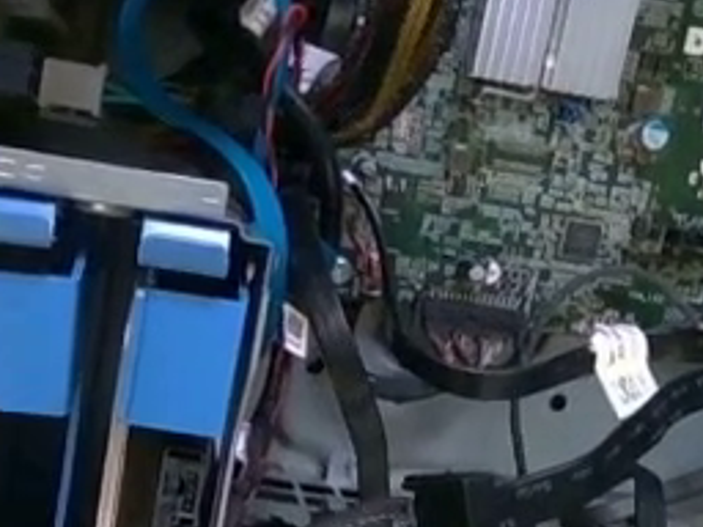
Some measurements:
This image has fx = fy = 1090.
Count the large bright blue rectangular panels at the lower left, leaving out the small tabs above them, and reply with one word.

Two

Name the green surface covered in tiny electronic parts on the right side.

A circuit board.

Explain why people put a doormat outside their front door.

It lets people wipe dirt and water off their shoes before they come inside.

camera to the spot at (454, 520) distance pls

149 millimetres or so.

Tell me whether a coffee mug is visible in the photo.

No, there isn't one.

